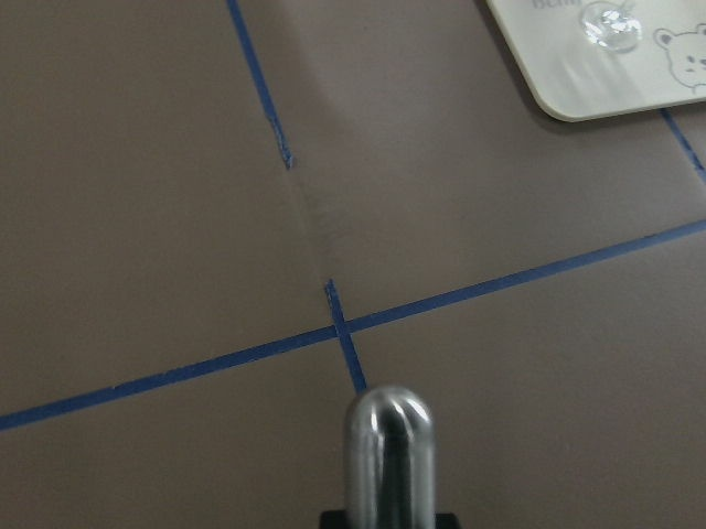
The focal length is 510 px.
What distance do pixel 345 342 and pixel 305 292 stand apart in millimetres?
50

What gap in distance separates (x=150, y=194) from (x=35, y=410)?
0.177 meters

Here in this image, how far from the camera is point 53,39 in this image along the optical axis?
0.451 metres

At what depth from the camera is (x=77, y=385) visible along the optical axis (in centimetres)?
35.5

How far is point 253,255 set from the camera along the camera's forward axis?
0.408 m

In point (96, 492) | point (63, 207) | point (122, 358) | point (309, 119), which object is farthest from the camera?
point (309, 119)

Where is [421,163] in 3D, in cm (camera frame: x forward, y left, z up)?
(46.3, -6.2, 9.4)

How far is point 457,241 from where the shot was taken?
440 millimetres

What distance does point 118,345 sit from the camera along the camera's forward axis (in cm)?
36.8

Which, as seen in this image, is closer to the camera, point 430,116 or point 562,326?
point 562,326

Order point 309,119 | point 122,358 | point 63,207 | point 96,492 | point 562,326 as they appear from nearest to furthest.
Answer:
point 96,492 < point 122,358 < point 63,207 < point 562,326 < point 309,119

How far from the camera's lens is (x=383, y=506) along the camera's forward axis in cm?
13.9

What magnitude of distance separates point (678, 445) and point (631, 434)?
0.135 ft

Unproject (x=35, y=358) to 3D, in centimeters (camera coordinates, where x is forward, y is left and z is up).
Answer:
(35.6, 22.1, -6.4)

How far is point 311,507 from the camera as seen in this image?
34.9 centimetres

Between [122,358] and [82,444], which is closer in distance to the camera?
[82,444]

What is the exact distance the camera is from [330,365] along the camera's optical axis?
38.6 cm

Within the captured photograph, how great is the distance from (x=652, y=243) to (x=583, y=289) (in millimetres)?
92

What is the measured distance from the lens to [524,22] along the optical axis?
544mm

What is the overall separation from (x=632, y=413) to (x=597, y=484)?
6.6 cm

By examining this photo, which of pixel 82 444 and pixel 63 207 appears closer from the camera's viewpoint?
pixel 82 444

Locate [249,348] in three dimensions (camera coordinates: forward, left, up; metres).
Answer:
(0.381, 0.077, -0.061)

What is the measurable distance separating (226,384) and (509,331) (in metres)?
0.225
